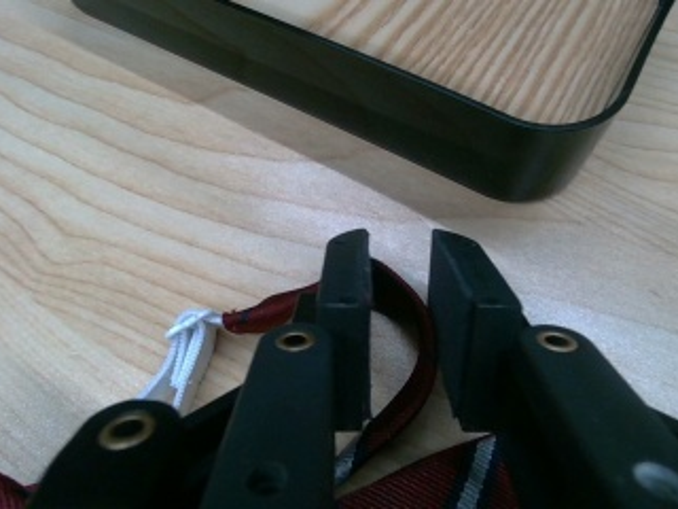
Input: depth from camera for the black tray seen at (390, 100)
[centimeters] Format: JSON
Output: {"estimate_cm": 11.2}
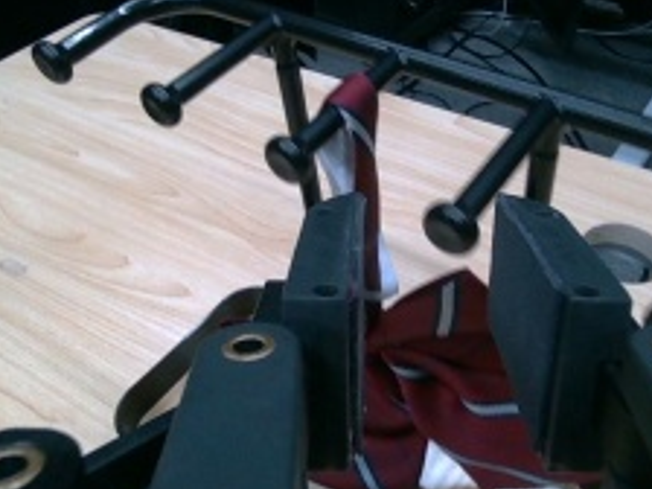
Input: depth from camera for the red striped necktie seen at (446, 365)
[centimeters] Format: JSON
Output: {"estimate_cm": 21.5}
